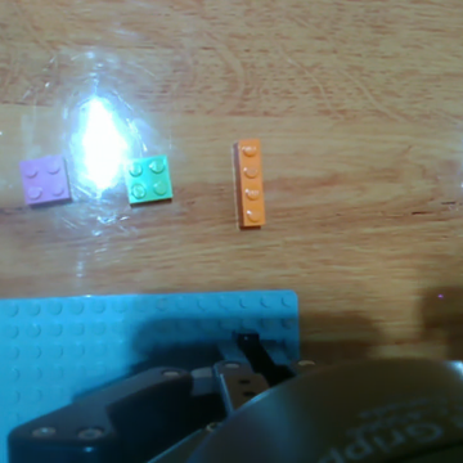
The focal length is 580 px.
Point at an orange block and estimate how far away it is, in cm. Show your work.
Location: (246, 148)
Edges: (246, 140), (252, 226)
Apparent size = sqrt((252 - 246)^2 + (226 - 140)^2) = 86 px
Actual size ≈ 3.2 cm
Distance from the camera = focal length * actual size / apparent size = 580 * 3.2 / 86 = 21.6 cm
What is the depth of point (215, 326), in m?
0.219
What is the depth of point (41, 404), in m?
0.215
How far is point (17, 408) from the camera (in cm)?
21.5
